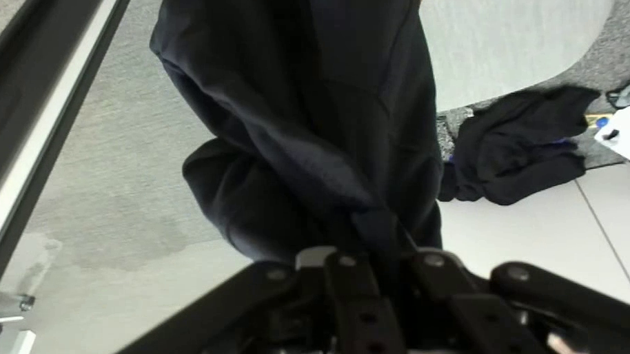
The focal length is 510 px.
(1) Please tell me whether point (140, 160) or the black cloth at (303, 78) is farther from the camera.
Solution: point (140, 160)
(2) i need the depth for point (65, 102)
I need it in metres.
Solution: 0.558
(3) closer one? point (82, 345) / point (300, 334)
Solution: point (300, 334)
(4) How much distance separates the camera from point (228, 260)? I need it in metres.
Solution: 2.119
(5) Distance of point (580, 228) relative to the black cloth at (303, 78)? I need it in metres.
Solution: 1.779
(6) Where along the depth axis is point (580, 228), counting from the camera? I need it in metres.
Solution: 1.720
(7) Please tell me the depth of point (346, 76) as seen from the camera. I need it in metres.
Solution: 0.172
